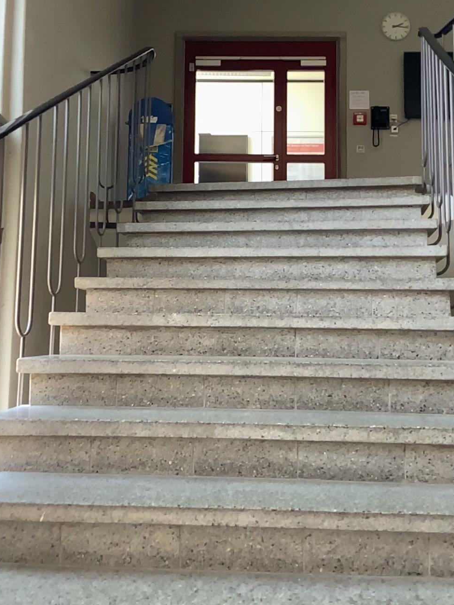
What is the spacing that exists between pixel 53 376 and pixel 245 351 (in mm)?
684

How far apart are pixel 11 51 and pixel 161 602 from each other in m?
2.62

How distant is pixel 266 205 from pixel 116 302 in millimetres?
1320

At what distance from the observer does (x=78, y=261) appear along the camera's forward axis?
4.13 meters

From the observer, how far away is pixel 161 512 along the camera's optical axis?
6.20ft

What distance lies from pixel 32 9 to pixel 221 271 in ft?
5.63

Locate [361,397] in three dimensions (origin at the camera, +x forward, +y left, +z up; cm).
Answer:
(249, -44, -31)

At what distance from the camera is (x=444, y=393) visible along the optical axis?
2.46m

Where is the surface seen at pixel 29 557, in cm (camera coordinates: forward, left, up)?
(191, 50, -64)

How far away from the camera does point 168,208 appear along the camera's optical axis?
4146 mm

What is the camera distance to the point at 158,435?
2205 millimetres

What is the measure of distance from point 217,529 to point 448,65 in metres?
2.75

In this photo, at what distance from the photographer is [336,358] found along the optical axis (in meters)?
2.59

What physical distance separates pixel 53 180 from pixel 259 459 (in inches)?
63.5

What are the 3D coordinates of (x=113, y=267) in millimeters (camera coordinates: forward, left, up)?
(3316, 511, 155)

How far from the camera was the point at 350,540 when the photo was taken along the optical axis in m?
1.86

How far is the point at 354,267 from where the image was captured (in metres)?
3.18

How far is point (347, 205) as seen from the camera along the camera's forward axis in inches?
159
